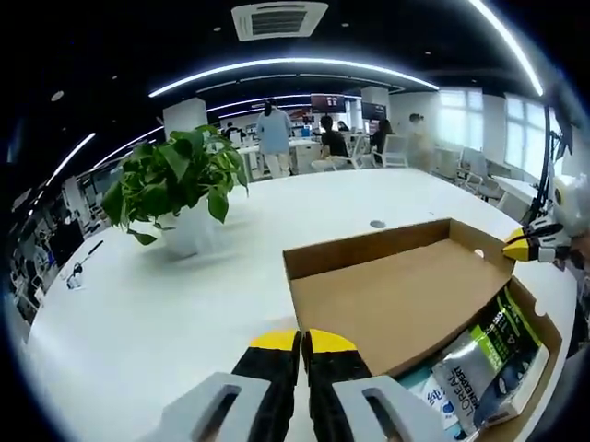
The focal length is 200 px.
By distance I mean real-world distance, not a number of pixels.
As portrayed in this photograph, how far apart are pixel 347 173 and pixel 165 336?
946mm

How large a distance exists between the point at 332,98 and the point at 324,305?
329.0cm

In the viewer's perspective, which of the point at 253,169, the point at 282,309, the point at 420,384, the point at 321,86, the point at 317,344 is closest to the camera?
the point at 317,344

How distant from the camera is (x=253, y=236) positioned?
18.43 inches

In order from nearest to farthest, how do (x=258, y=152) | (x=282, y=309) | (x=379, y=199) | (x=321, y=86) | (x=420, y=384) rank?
(x=420, y=384)
(x=282, y=309)
(x=379, y=199)
(x=258, y=152)
(x=321, y=86)

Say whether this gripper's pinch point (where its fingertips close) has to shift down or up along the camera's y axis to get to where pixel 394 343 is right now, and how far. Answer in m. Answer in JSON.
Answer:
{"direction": "down", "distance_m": 0.038}

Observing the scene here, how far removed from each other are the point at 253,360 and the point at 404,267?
0.220 meters

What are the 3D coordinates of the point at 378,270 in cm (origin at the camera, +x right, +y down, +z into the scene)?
(9.3, 3.8, 22.8)

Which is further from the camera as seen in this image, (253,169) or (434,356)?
(253,169)

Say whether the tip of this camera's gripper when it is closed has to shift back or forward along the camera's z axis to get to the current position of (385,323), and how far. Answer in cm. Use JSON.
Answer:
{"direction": "forward", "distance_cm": 3.2}

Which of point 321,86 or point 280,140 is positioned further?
point 321,86

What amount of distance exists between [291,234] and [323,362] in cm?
39.7

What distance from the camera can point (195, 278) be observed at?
13.64 inches

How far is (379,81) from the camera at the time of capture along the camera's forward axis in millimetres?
3715

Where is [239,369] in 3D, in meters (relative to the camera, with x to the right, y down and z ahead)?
(-0.026, 0.052, 0.062)

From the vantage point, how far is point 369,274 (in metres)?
0.223

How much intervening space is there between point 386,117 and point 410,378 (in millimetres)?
3897

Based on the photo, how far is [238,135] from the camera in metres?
4.402

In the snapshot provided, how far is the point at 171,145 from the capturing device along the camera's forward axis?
25.8cm

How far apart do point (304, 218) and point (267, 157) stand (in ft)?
7.556

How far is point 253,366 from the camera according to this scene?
0.216 feet

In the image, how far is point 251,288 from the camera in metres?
0.320

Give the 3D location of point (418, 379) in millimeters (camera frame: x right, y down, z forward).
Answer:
(115, 140, 131)

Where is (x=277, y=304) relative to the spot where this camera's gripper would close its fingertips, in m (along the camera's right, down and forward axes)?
(-0.037, 0.049, 0.163)

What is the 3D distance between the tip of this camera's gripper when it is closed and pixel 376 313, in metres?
0.089

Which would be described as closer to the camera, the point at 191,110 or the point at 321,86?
the point at 191,110

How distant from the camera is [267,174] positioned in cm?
282.7
